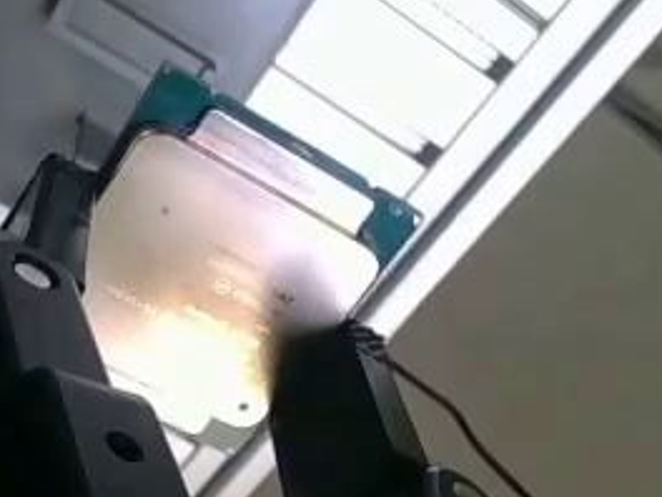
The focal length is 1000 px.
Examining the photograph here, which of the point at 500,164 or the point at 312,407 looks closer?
the point at 312,407

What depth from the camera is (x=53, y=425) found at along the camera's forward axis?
81 millimetres

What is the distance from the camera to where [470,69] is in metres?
0.38

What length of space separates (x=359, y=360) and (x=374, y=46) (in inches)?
9.41

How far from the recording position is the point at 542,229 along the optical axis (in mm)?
1348

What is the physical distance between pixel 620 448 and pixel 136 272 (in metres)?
1.50

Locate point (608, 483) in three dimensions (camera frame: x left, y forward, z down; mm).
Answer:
(-417, 1570, 360)

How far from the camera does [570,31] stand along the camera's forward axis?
378 millimetres

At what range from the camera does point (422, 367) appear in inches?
56.10

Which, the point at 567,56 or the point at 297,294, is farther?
the point at 567,56

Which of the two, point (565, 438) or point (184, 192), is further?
point (565, 438)

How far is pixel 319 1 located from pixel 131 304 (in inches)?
9.17

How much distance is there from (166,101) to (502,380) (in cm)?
135.8

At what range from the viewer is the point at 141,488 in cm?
7.9

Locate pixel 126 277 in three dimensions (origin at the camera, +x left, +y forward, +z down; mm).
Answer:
(30, 142, 4)

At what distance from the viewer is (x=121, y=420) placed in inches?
3.39

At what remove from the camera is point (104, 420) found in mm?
84

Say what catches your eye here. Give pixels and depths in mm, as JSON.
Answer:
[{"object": "cpu", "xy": [216, 282], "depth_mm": 145}]
